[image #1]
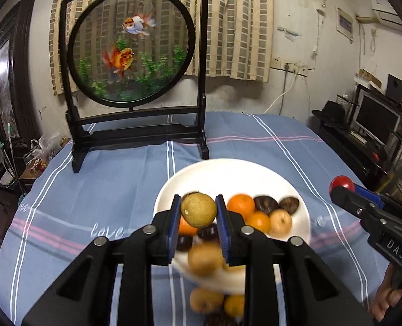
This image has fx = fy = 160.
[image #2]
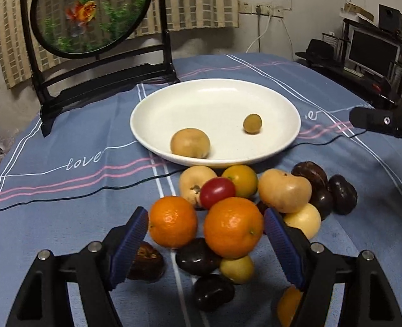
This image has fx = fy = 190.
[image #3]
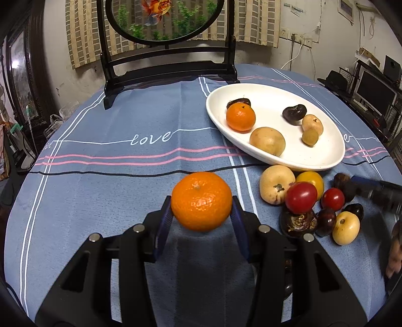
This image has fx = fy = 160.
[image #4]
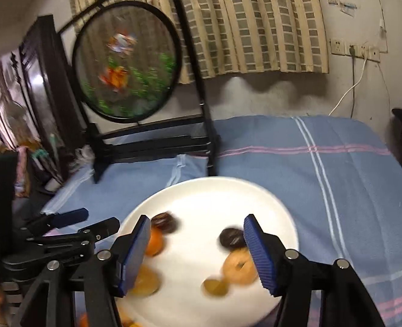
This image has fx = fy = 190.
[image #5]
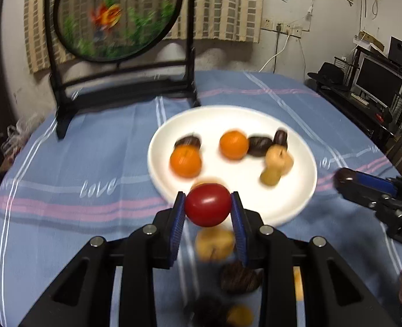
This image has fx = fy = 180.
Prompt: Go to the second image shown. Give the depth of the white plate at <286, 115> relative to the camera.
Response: Roughly 27 cm.

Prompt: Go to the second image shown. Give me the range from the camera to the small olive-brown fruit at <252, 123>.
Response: Roughly 25 cm.

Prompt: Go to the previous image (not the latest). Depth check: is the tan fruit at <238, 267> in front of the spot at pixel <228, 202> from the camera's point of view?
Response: Yep.

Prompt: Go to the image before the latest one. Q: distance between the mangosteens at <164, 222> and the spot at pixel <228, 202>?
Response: Roughly 11 cm.

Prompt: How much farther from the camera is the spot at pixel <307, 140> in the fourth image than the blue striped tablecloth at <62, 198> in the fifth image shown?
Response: 17 cm.

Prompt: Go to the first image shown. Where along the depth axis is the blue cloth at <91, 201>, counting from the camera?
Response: Roughly 26 cm.

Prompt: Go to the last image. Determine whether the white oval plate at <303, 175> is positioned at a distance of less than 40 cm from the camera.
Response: Yep.

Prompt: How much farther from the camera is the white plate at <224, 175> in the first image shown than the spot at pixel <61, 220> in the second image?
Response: 16 cm.

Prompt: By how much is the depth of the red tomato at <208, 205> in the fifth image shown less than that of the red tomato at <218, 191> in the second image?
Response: 5 cm.

